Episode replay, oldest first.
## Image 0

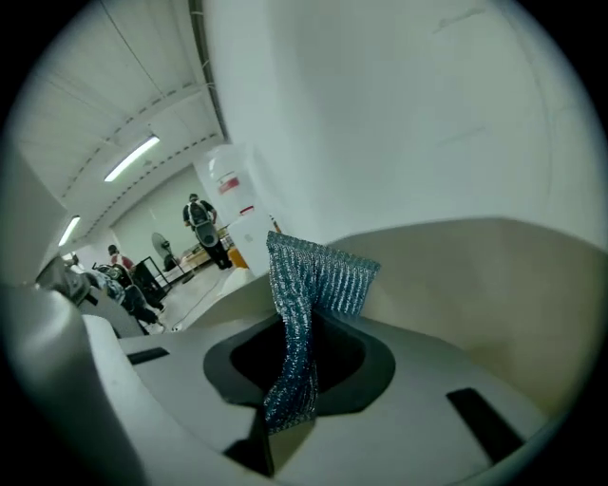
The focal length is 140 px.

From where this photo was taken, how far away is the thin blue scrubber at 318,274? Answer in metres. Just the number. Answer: 0.104
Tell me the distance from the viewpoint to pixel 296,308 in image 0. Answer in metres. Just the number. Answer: 0.091
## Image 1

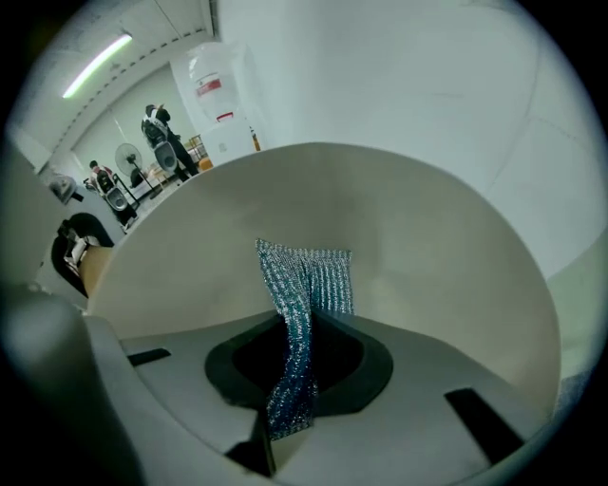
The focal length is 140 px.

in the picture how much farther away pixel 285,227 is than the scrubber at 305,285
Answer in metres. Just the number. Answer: 0.038
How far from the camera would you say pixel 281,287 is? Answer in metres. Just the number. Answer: 0.100
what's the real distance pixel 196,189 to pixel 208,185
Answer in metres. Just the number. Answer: 0.014
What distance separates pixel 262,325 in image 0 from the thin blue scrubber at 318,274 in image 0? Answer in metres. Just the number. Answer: 0.051
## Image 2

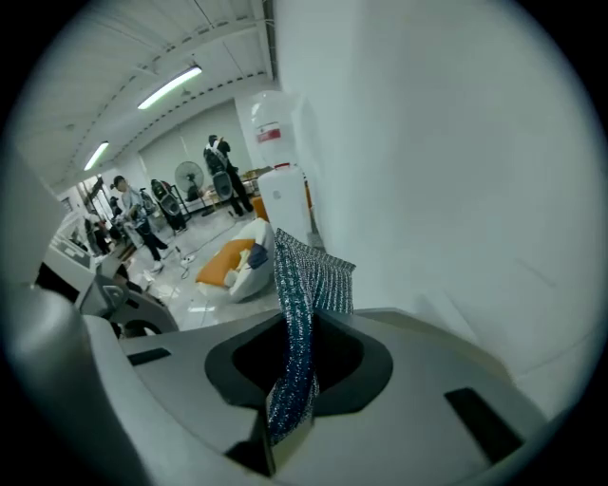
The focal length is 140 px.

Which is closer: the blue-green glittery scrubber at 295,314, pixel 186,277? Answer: blue-green glittery scrubber at 295,314
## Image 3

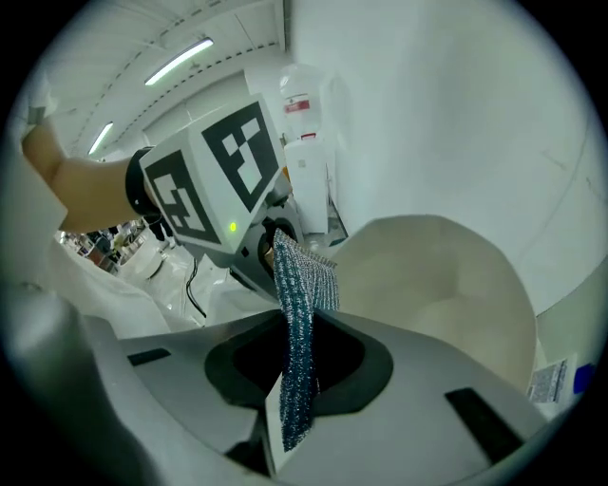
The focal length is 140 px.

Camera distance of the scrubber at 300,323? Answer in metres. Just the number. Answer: 0.089
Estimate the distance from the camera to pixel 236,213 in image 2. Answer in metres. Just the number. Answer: 2.649
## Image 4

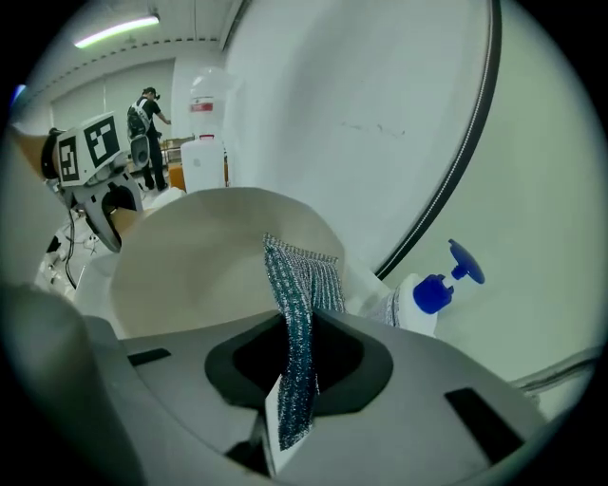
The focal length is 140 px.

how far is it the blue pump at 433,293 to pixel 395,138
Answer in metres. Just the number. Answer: 0.184
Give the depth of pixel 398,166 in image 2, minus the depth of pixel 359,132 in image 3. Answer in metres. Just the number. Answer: -0.381
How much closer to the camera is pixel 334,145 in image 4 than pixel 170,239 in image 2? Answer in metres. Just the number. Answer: 2.298
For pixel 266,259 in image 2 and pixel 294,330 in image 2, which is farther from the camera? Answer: pixel 266,259 in image 2
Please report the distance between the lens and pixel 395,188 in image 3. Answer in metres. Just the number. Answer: 0.451
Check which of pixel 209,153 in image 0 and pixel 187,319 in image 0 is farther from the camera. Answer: pixel 187,319 in image 0
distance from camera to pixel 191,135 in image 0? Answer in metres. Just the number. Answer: 2.142
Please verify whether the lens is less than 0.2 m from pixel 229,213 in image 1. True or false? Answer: true
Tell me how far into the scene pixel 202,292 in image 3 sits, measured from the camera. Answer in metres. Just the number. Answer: 1.177
